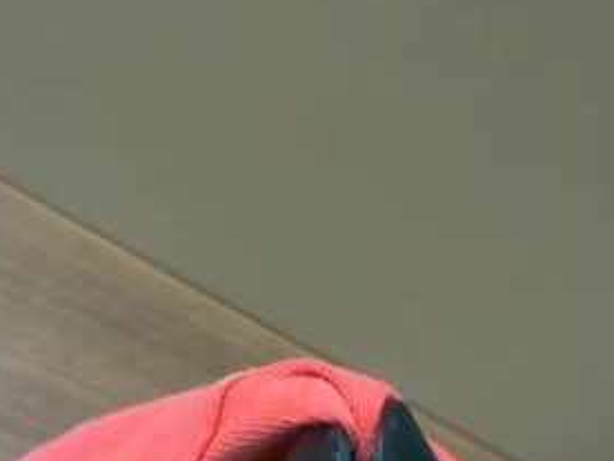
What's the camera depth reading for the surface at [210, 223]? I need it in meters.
Approximately 0.760m.
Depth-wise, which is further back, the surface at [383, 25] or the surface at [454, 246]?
The surface at [454, 246] is more distant.
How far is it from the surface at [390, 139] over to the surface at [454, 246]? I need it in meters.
They're about 0.136m apart.
